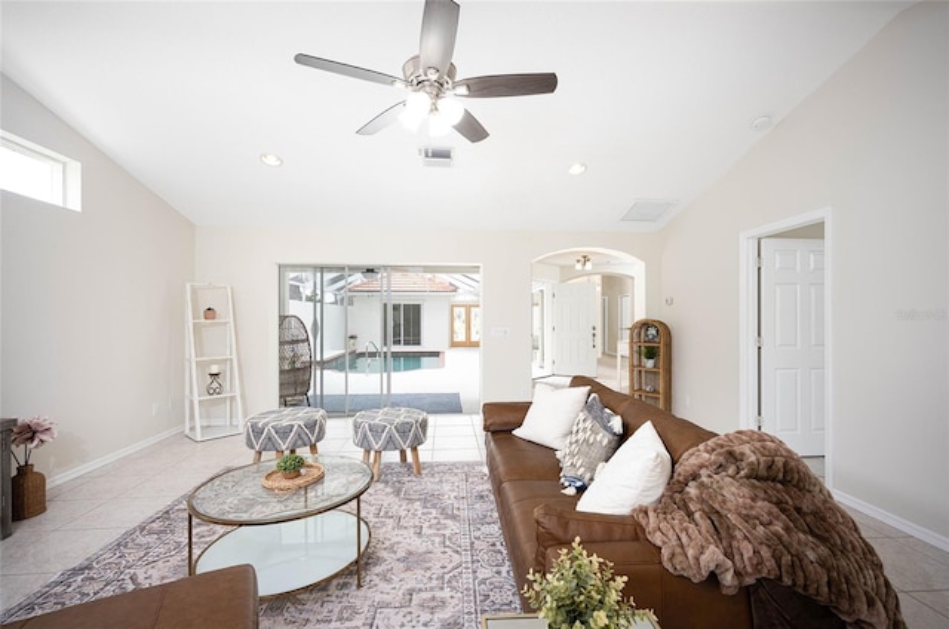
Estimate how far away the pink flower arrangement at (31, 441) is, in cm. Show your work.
Edge pixels: (27, 418), (27, 465)
True span: about 31.1 cm
Span in the image = 465 - 418 = 47 px
Focal length: about 380 px
Distance = focal length * true span / span in the image = 380 * 31.1 / 47 = 251.4 cm
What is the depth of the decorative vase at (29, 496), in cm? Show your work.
Edge pixels: (29, 463), (29, 519)
True span: about 35.4 cm
Span in the image = 519 - 463 = 56 px
Distance = focal length * true span / span in the image = 380 * 35.4 / 56 = 240.2 cm
